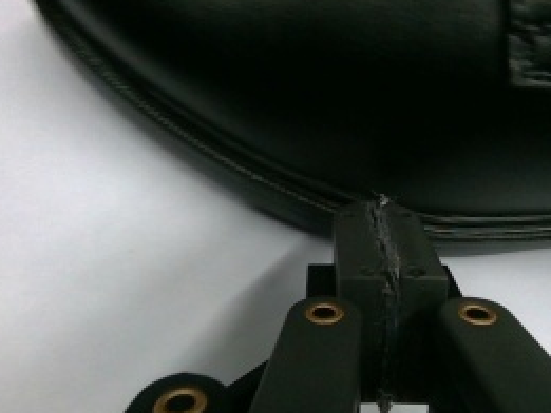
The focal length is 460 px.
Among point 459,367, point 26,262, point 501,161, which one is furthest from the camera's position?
point 26,262

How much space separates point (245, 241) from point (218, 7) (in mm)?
66

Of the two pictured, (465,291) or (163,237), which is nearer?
(465,291)

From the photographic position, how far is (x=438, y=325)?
2.71 inches

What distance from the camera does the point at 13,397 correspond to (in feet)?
0.417

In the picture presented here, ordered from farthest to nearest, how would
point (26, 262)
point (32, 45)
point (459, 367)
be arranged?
point (32, 45) > point (26, 262) > point (459, 367)

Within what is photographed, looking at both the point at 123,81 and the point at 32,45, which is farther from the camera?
the point at 32,45

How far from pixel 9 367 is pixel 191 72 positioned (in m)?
0.092

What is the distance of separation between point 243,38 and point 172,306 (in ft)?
0.251

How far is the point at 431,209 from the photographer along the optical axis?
11.1 centimetres

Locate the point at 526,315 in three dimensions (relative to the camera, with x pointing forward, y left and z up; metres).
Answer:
(0.127, -0.074, -0.032)

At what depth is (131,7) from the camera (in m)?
0.133

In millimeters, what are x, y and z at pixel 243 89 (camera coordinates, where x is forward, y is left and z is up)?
(125, 8, 31)

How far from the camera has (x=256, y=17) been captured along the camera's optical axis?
4.68 inches

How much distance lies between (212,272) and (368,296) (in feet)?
0.232

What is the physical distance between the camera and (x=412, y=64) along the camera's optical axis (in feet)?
0.352

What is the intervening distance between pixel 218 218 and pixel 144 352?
44mm

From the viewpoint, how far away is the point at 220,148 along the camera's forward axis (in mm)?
122

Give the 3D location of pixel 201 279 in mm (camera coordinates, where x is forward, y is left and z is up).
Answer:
(138, 21, -21)

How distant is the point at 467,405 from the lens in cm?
5.8

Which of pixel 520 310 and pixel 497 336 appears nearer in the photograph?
pixel 497 336

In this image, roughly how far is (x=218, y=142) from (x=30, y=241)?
6.7cm

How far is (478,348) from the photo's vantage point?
0.198 ft
